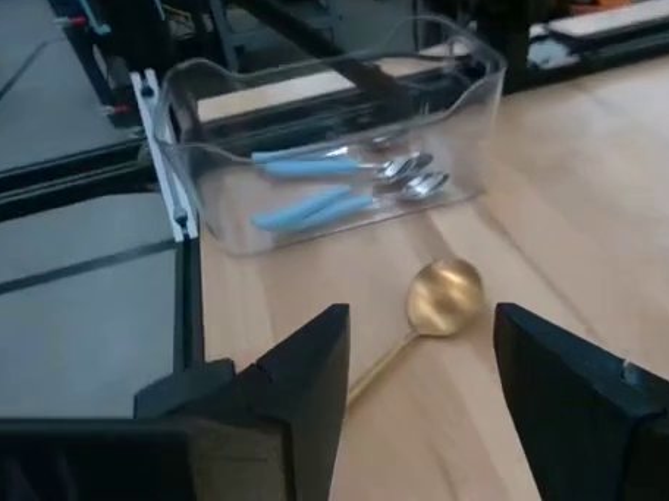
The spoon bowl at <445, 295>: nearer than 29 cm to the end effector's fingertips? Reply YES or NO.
YES
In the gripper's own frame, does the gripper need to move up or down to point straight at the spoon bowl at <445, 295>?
down
